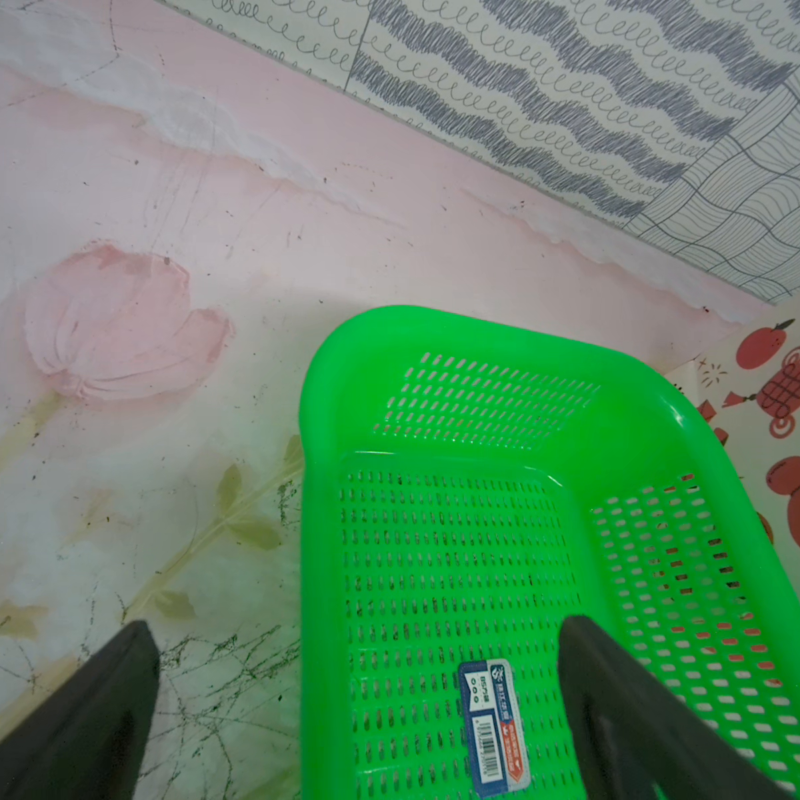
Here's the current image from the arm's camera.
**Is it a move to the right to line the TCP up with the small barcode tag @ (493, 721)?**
Yes.

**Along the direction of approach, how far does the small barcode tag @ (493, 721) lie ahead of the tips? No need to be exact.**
8 centimeters.

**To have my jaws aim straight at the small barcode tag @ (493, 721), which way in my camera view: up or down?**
Down.

